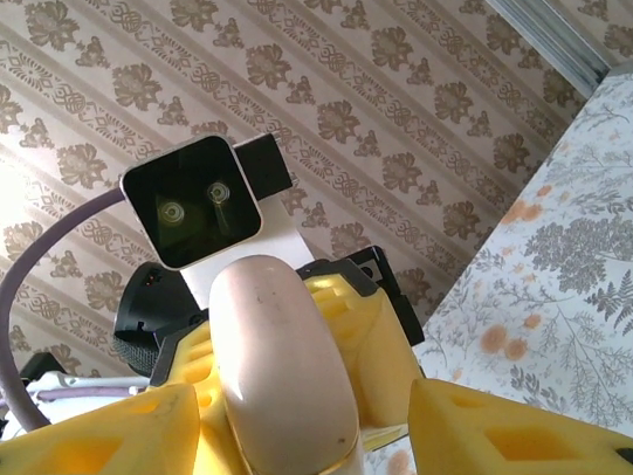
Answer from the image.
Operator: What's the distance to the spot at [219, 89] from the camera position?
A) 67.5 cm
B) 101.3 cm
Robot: A) 67.5 cm
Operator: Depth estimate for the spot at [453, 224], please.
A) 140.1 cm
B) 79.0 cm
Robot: B) 79.0 cm
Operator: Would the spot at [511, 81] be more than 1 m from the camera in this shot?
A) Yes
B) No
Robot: B) No
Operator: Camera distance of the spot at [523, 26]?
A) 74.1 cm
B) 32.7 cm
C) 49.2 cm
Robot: A) 74.1 cm
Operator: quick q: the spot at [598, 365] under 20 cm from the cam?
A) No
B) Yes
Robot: A) No
